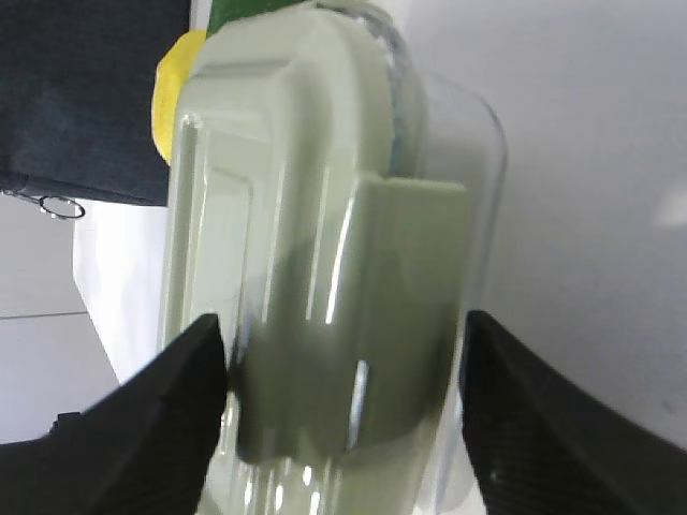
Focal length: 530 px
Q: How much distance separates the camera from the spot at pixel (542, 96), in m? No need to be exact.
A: Approximately 0.12 m
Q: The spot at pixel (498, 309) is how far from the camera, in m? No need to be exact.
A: Approximately 0.13 m
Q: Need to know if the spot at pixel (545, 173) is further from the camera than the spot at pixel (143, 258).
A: No
